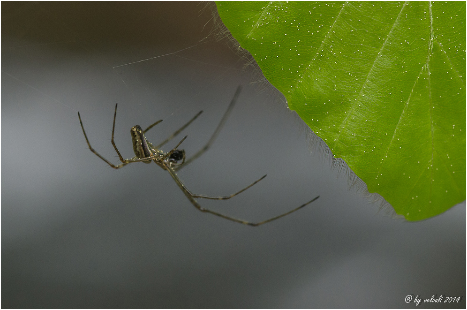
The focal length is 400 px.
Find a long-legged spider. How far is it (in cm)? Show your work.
Pixel: (175, 157)
Opposite edges: (78, 116), (295, 210)
Size in the image = √((295 - 78)² + (210 - 116)²) = 236 px
True size ≈ 2.3 cm
Depth = focal length · true size / size in the image = 400 · 2.3 / 236 = 3.9 cm
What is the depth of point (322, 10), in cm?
2.1
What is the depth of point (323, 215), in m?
0.056
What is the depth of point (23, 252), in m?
0.052
